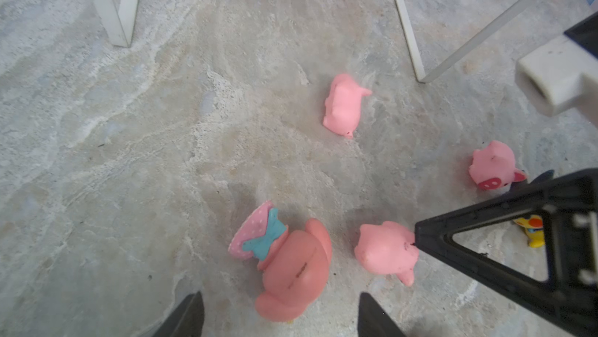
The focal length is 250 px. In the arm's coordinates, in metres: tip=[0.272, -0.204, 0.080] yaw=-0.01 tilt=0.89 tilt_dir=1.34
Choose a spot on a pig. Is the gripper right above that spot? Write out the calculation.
Pig: pixel (493, 169)
Going straight down, the gripper lands at: (251, 290)
Offset right in the image ≈ 0.204 m
Offset up in the image ≈ 0.087 m
Image right, in the arm's axes = (cos(yaw), sin(yaw)) = (cos(-0.01), sin(-0.01)) = (1.000, -0.010)
Image up, in the arm's axes = (-sin(yaw), cos(yaw)) = (0.010, 1.000)
Move = offset right × image right + offset up × image up = 0.204 × (1.000, -0.010) + 0.087 × (0.010, 1.000) = (0.205, 0.085) m
Goal = tip + move = (0.272, -0.204) + (0.205, 0.085) = (0.477, -0.119) m
Length of the move = √(0.205² + 0.085²) = 0.222 m
Lined up (within 0.02 m)? 0.222 ≥ 0.02, so no
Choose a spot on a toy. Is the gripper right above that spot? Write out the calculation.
Toy: pixel (341, 118)
Going straight down, the gripper lands at: (251, 290)
Offset right in the image ≈ 0.062 m
Offset up in the image ≈ 0.113 m
Image right, in the arm's axes = (cos(yaw), sin(yaw)) = (cos(-0.01), sin(-0.01)) = (1.000, -0.010)
Image up, in the arm's axes = (-sin(yaw), cos(yaw)) = (0.010, 1.000)
Move = offset right × image right + offset up × image up = 0.062 × (1.000, -0.010) + 0.113 × (0.010, 1.000) = (0.063, 0.112) m
Goal = tip + move = (0.272, -0.204) + (0.063, 0.112) = (0.335, -0.092) m
Length of the move = √(0.063² + 0.112²) = 0.129 m
Lined up (within 0.02 m)? 0.129 ≥ 0.02, so no
